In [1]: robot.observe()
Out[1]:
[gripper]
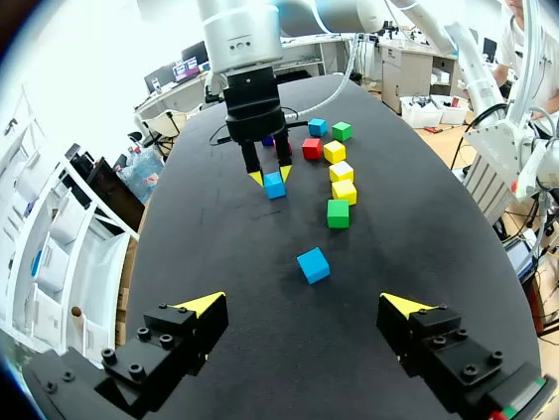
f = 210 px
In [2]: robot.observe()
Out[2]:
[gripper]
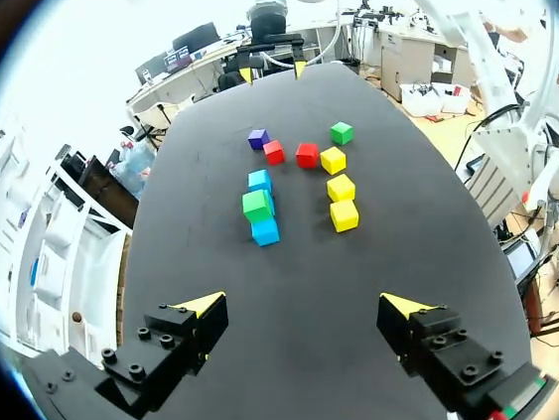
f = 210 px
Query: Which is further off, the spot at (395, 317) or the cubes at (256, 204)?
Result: the cubes at (256, 204)
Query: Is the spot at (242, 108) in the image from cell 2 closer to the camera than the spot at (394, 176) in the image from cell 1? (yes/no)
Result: no
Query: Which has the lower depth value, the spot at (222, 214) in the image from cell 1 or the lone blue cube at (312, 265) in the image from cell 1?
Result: the lone blue cube at (312, 265) in the image from cell 1
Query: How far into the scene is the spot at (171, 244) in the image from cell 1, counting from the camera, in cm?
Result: 36.4 cm
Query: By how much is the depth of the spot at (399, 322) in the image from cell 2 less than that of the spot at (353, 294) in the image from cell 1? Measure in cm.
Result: 15.7 cm
